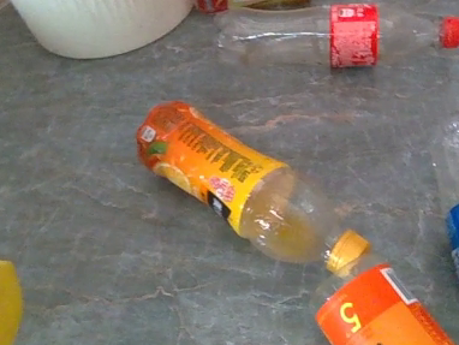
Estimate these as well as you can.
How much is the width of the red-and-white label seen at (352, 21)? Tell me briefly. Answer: Roughly 4.4 cm.
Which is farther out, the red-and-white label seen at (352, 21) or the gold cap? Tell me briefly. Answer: The red-and-white label is further away.
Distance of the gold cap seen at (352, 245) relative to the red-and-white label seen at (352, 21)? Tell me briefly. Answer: 22.5 cm
